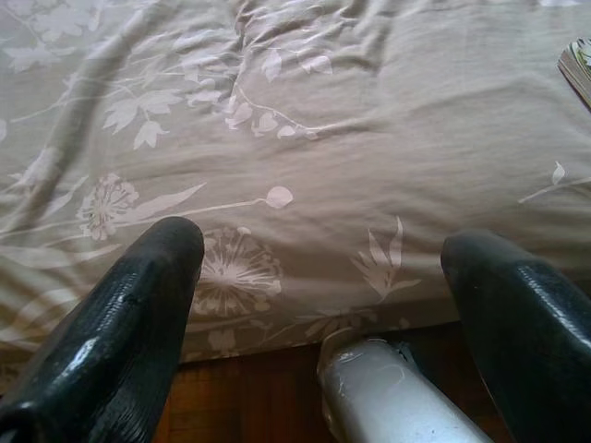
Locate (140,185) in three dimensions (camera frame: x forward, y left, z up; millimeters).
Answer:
(326, 134, 33)

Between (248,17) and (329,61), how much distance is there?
107mm

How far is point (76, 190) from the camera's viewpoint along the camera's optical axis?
12.95 inches

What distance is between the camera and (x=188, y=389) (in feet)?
2.267

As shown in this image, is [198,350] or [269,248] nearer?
[269,248]

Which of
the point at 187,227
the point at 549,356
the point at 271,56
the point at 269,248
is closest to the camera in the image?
the point at 549,356

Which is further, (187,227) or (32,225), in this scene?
(32,225)

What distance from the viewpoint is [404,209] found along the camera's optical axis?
30.5cm

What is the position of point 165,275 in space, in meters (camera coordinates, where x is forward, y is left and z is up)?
(0.073, 0.025, -0.010)

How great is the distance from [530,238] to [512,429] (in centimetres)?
27.8

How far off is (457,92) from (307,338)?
28.4 cm

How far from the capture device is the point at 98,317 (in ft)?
0.193

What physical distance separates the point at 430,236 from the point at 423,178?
0.049 metres

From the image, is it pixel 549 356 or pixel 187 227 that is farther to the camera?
pixel 187 227

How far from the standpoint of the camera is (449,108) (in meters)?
0.331

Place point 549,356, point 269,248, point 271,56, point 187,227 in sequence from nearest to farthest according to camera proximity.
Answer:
point 549,356 < point 187,227 < point 269,248 < point 271,56

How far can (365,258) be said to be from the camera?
1.001ft

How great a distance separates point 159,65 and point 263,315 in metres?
0.268

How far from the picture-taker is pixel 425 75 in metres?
0.347

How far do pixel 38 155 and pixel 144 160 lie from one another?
0.330ft

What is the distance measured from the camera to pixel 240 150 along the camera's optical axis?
33.3 cm

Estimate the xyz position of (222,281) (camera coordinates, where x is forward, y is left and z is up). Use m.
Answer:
(0.308, 0.059, -0.047)

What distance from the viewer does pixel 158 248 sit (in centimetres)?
7.9
